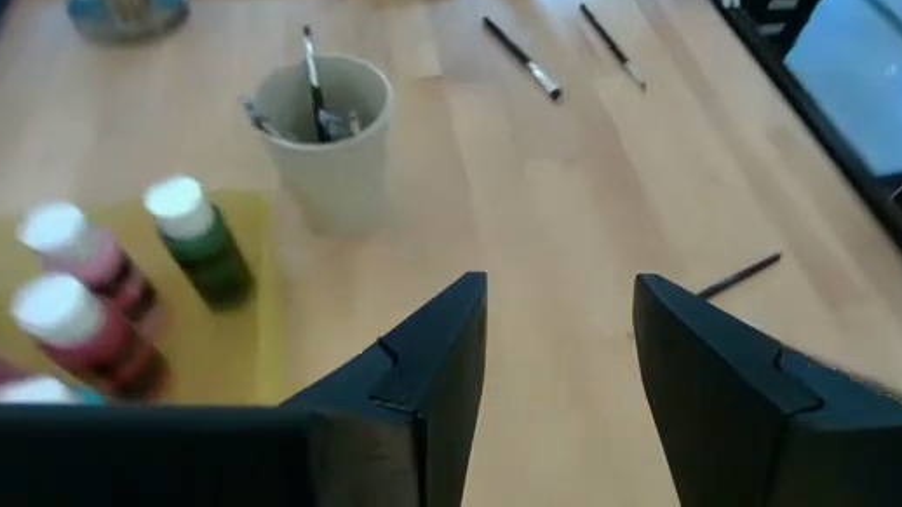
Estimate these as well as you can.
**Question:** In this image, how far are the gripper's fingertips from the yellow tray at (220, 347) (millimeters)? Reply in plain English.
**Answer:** That's about 310 mm.

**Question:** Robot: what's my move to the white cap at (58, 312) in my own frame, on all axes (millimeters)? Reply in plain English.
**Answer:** Looks like 210 mm to the left, 77 mm down and 118 mm forward.

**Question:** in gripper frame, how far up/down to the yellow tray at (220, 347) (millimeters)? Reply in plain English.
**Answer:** For the arm to point straight at the yellow tray at (220, 347), its up/down shift in the end effector's frame is 149 mm down.

